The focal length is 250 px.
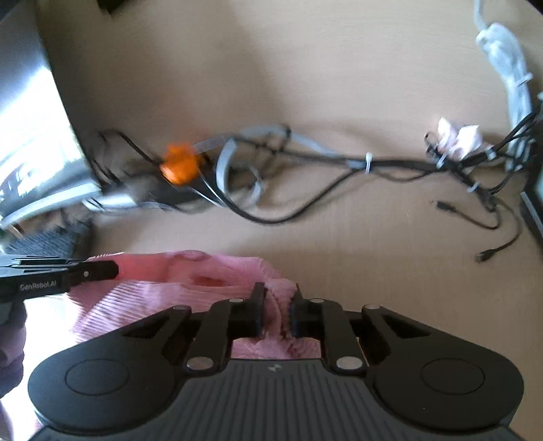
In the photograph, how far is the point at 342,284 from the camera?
8.24 inches

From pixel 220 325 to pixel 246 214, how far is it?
19.0cm

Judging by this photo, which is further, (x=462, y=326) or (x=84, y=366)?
(x=462, y=326)

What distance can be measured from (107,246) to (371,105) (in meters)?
0.416

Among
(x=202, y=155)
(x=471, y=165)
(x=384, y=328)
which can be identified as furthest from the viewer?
(x=202, y=155)

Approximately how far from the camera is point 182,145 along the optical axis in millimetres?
314

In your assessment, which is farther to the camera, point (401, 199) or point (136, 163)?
point (136, 163)

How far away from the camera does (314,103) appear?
0.866 ft

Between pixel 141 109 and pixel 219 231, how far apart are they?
22.6 centimetres

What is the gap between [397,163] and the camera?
0.257 m

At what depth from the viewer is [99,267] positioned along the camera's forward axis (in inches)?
6.77

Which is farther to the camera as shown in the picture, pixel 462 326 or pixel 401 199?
pixel 401 199

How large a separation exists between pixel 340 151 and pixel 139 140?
31.4 centimetres

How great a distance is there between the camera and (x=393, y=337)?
2.57 inches

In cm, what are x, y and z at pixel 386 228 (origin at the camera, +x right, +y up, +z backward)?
(10.7, 0.2, -23.4)

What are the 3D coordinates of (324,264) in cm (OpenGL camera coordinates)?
(4.3, -3.1, -22.7)

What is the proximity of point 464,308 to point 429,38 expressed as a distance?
0.857ft

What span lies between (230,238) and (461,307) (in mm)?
240

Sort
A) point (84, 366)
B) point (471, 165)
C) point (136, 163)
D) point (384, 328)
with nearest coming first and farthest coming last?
1. point (84, 366)
2. point (384, 328)
3. point (471, 165)
4. point (136, 163)

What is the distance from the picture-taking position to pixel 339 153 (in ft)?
1.001

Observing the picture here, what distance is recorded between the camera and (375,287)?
0.199 metres

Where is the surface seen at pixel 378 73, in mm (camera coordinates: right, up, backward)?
(108, 168, -216)

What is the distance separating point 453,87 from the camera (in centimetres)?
19.6
